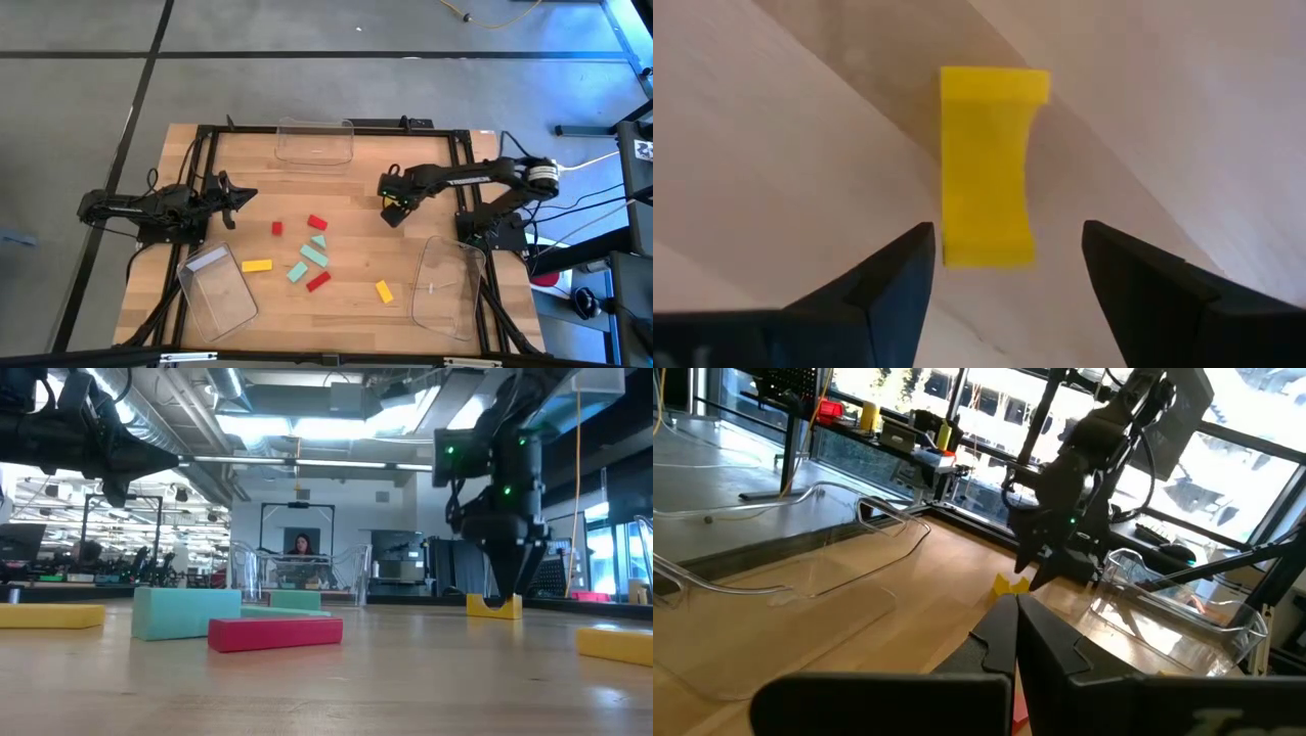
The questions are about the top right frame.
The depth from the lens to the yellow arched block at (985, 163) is 104 mm.
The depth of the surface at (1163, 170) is 124 mm.
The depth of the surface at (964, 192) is 105 mm.
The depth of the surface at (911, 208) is 123 mm.
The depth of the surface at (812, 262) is 127 mm.
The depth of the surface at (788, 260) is 126 mm.
